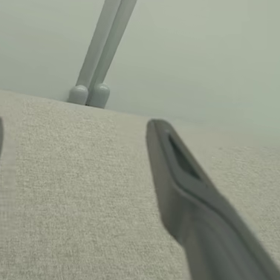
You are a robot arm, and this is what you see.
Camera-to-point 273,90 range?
Approx. 37.4 inches.
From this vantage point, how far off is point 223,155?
Approx. 17.8 inches.
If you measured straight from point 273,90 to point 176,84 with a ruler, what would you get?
Approx. 10.2 inches.
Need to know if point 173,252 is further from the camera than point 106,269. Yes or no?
Yes.
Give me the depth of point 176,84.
Approx. 32.9 inches.
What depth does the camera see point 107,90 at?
Approx. 30.5 inches.
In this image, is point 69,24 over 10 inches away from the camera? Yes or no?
Yes.
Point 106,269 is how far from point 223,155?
Approx. 9.8 inches.
